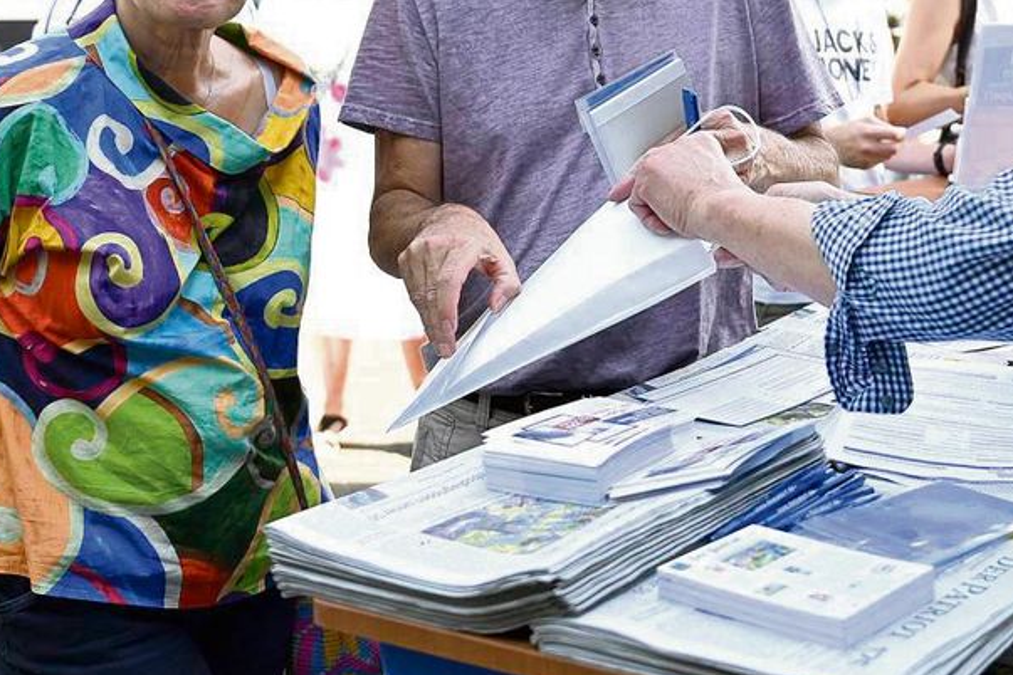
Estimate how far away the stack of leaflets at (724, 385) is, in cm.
207.4
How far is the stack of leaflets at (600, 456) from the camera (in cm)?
162.8
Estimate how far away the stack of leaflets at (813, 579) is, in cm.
135.3
